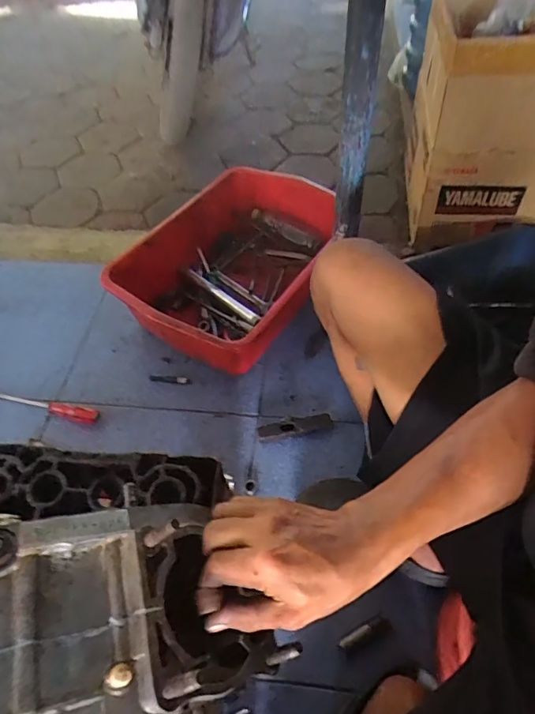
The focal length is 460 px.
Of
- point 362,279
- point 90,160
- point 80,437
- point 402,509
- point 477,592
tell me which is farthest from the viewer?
point 90,160

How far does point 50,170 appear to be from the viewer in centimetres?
144.9

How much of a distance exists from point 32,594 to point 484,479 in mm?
321

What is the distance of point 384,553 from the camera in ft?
1.033

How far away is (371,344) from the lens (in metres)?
0.515

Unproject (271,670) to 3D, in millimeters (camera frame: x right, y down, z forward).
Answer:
(3, 229, 335)

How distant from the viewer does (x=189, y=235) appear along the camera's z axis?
3.342ft

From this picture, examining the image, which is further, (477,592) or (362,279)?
(362,279)

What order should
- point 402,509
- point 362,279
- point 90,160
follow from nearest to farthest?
1. point 402,509
2. point 362,279
3. point 90,160

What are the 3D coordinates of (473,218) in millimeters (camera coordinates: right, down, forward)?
(448, -301, 997)

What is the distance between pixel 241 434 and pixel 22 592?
0.559 meters

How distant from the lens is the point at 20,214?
1412 mm

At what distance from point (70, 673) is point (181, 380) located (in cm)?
64.4

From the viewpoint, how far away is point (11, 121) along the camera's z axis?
1.592 meters

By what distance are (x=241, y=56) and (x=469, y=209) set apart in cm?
118.3

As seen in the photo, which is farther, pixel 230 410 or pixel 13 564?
pixel 230 410

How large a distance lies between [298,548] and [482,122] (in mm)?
902

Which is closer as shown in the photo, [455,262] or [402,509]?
[402,509]

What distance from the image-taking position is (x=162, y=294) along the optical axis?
38.25 inches

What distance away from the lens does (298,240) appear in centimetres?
108.9

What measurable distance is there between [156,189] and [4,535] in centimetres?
135.1

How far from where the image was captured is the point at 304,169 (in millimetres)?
1630

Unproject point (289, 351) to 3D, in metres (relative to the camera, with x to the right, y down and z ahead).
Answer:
(0.046, -0.012, 0.946)
